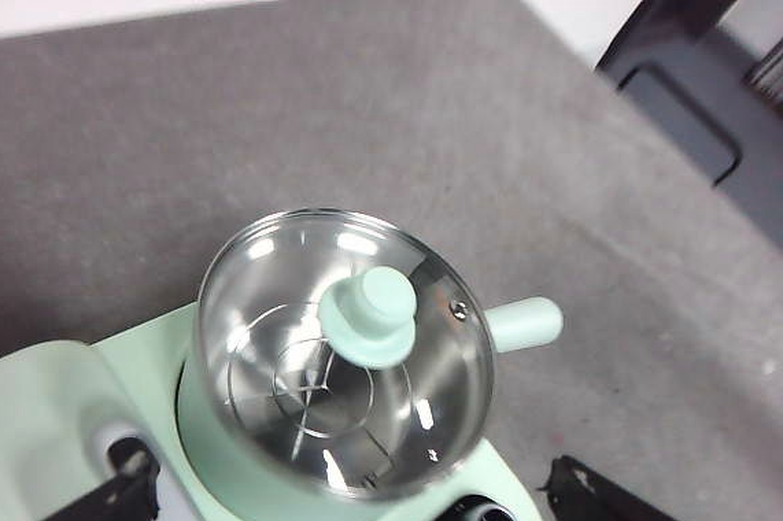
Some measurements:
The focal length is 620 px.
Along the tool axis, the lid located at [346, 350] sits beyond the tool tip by 15.4 cm.
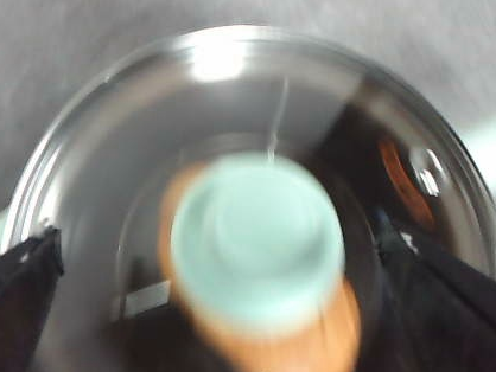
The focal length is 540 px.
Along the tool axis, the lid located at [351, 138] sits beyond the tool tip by 7.8 cm.
